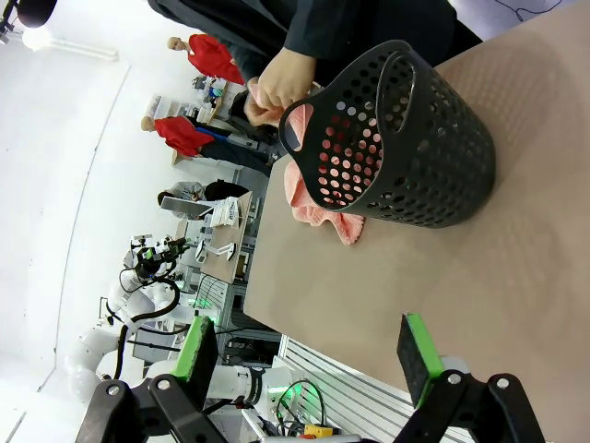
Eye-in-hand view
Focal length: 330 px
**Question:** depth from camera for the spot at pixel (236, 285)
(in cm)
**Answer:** 207.7

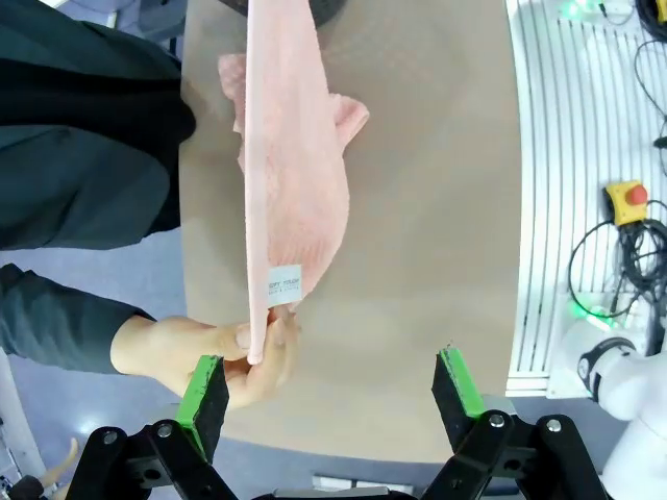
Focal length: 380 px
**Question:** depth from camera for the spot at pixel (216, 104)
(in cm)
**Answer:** 62.6

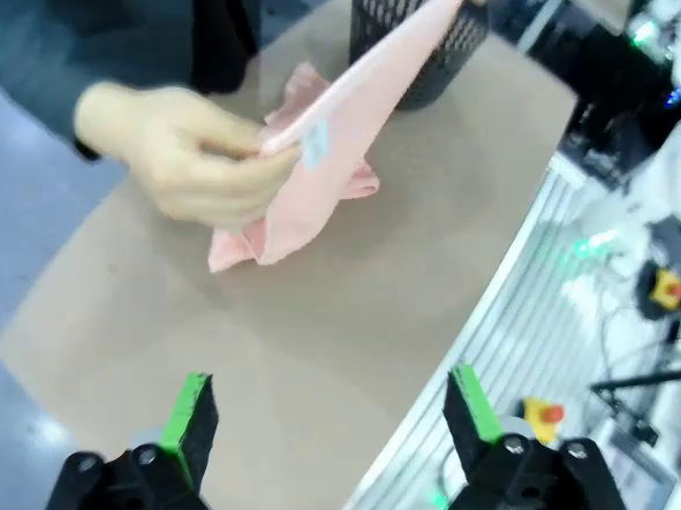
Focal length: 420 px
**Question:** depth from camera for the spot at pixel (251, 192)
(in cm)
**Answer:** 25.6

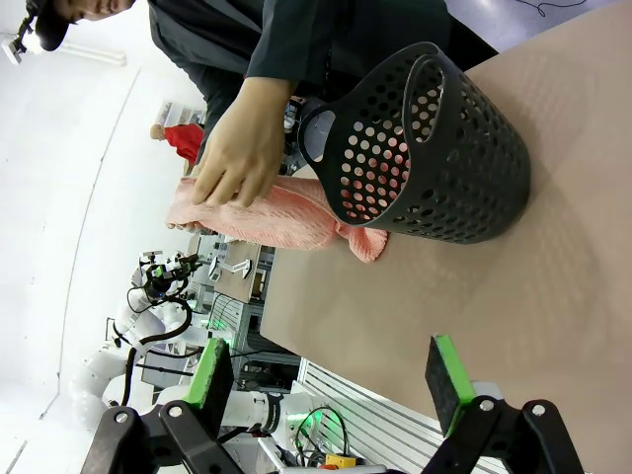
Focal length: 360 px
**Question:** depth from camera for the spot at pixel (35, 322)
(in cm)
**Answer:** 334.2

